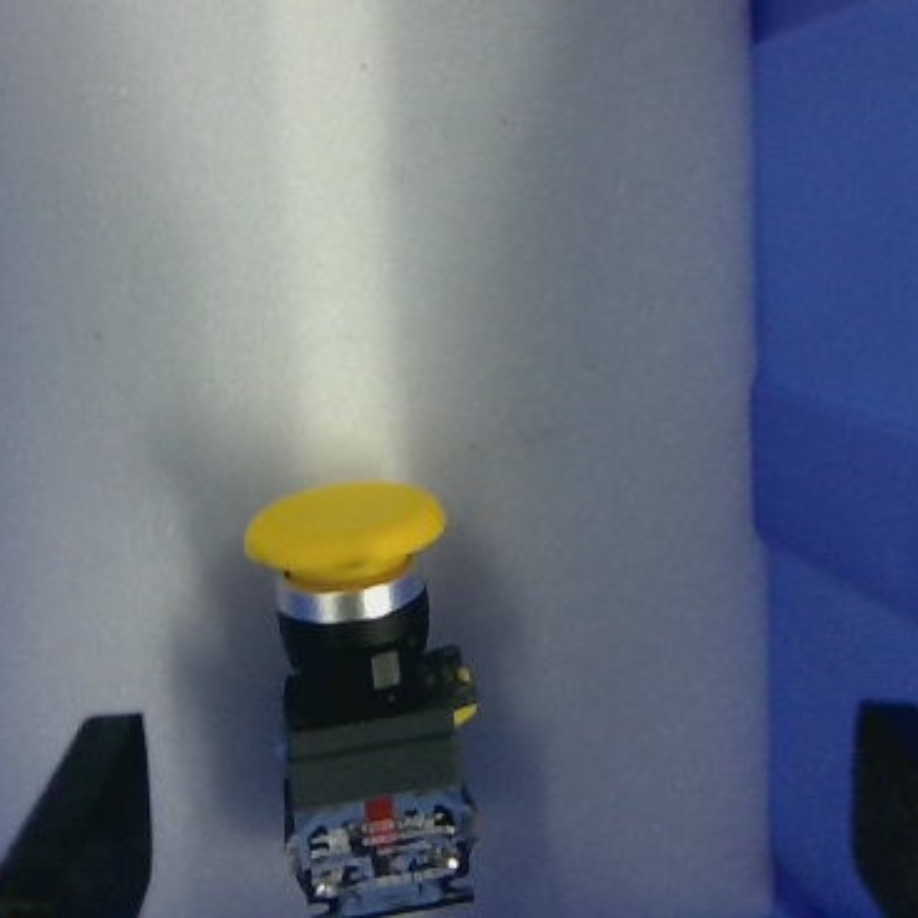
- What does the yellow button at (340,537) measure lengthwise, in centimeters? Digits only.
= 3.8
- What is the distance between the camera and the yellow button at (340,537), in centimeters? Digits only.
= 21.6
